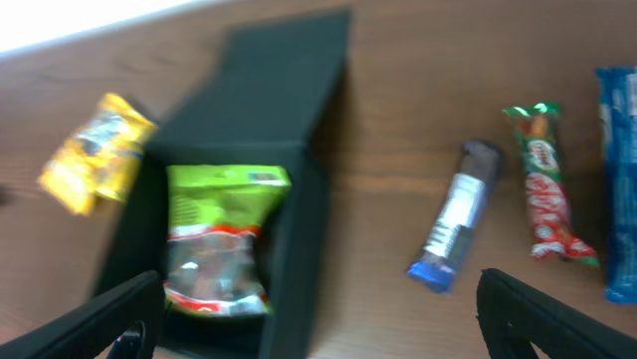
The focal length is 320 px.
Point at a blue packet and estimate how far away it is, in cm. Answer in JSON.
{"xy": [618, 78], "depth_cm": 25.2}
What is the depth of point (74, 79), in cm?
59.6
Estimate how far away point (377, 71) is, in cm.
37.6
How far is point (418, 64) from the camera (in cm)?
36.1
